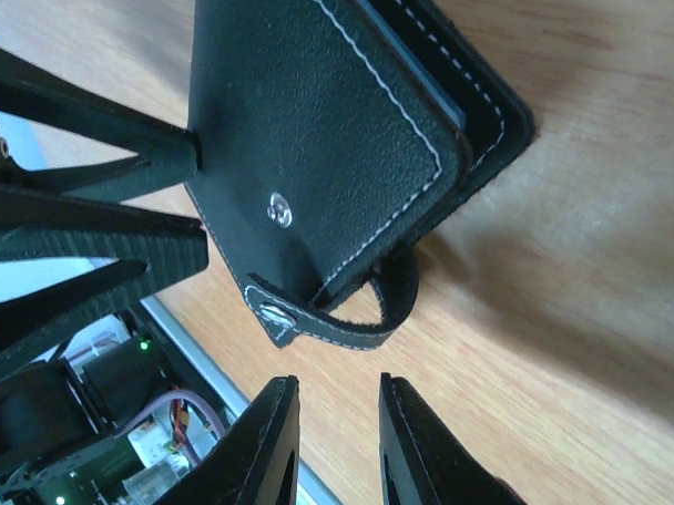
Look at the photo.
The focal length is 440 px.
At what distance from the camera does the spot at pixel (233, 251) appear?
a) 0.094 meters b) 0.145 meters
b) 0.145 meters
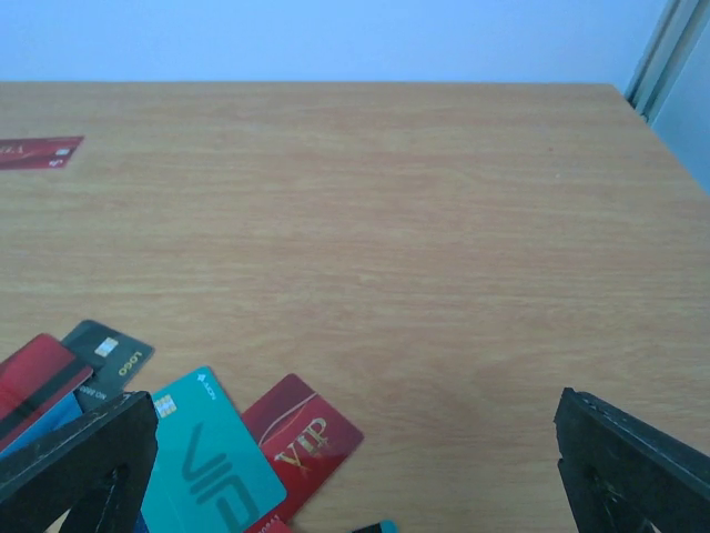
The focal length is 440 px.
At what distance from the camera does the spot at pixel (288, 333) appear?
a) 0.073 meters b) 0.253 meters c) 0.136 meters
b) 0.253 meters
